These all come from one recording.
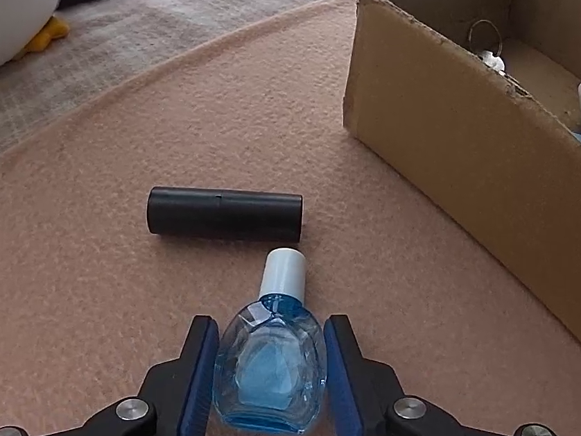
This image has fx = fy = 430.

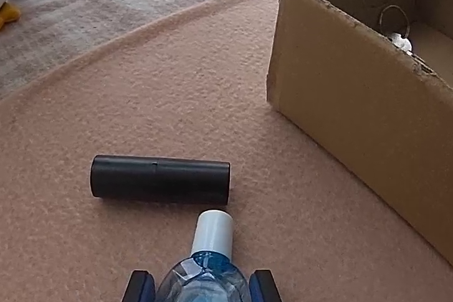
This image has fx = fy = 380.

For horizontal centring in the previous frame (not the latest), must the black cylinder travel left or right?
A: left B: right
B
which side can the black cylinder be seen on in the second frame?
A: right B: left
B
